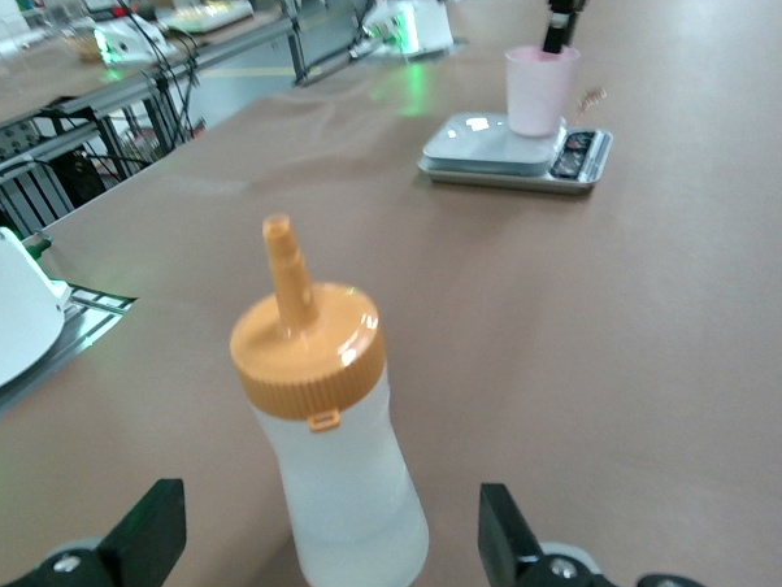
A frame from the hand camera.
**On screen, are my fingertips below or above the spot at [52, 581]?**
Above.

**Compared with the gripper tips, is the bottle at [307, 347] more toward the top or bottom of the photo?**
Top.

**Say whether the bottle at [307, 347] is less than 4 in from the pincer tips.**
Yes.

